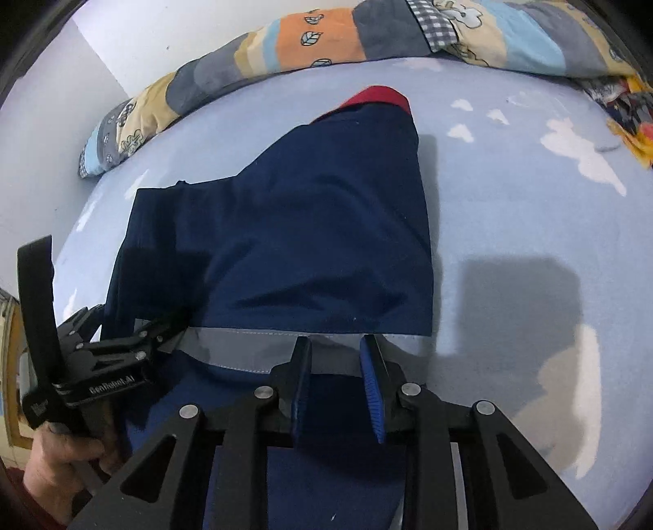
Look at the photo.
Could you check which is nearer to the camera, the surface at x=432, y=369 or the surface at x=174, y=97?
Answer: The surface at x=432, y=369
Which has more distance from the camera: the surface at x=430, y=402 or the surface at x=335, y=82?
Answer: The surface at x=335, y=82
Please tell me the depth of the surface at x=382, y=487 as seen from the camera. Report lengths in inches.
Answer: About 3.3 inches
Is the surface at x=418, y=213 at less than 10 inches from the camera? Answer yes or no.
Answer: Yes
